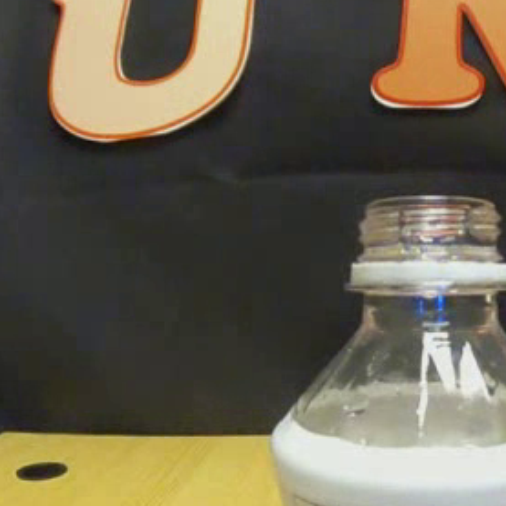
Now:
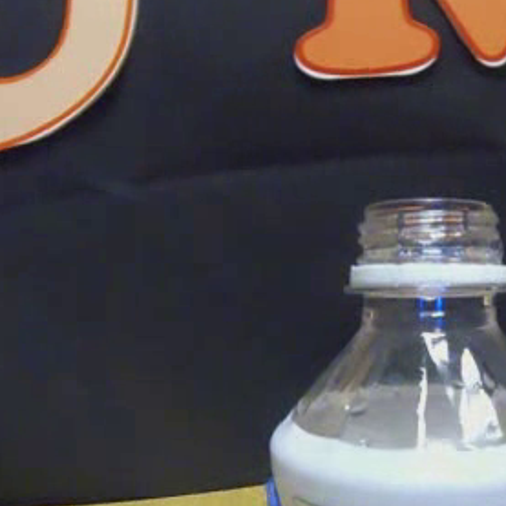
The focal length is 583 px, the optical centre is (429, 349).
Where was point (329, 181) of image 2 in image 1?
[390, 188]
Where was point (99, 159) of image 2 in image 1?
[208, 154]
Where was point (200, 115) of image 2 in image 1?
[292, 128]
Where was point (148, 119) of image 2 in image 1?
[251, 127]
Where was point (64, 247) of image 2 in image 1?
[170, 220]
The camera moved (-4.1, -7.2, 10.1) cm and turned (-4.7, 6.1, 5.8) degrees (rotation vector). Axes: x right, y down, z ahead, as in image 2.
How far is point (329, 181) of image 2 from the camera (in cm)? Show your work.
In image 1: (390, 188)
Lens distortion: too large to triangulate
Depth by eye ≈ 47.1 cm
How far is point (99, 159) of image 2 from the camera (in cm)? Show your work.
In image 1: (208, 154)
Lens distortion: too large to triangulate
Depth by eye ≈ 41.9 cm
